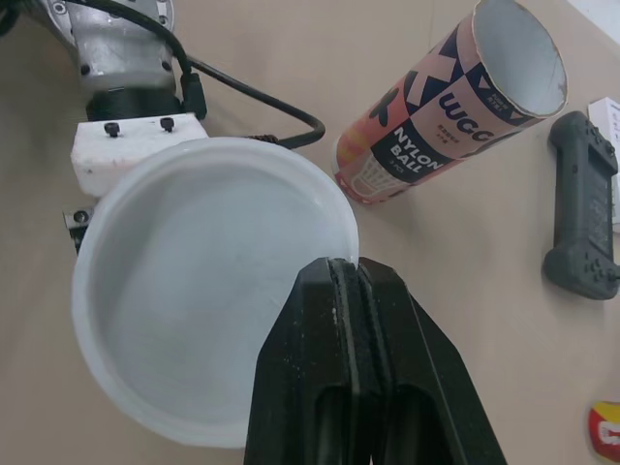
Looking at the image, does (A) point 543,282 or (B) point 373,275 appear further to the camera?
(A) point 543,282

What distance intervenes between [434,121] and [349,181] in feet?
0.314

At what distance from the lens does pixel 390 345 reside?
0.061m

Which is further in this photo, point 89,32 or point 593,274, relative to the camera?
point 593,274

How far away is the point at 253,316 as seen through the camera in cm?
10.6

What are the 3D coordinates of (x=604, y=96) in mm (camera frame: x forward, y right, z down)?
(534, 416, -196)

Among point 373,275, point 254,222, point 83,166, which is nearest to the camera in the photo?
point 373,275

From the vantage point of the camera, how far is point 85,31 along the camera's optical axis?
0.185m

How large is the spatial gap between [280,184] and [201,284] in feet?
0.113

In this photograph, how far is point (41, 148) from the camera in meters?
0.227

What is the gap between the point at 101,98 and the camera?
0.189 metres

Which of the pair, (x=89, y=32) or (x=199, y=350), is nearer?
(x=199, y=350)

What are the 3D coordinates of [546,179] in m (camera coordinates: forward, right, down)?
(0.435, 0.271, -0.064)

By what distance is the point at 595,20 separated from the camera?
57.6 cm

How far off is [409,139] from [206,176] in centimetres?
16.8

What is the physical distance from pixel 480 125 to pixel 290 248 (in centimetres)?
14.9

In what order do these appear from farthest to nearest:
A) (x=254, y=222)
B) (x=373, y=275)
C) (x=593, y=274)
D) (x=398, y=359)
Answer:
(x=593, y=274)
(x=254, y=222)
(x=373, y=275)
(x=398, y=359)

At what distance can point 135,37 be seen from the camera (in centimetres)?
19.2

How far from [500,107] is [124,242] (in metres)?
0.182

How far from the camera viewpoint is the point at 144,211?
0.093 meters

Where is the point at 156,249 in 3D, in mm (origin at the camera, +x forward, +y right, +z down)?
(99, -40, 4)

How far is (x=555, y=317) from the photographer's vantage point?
38.7 centimetres

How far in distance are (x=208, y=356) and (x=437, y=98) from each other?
178mm
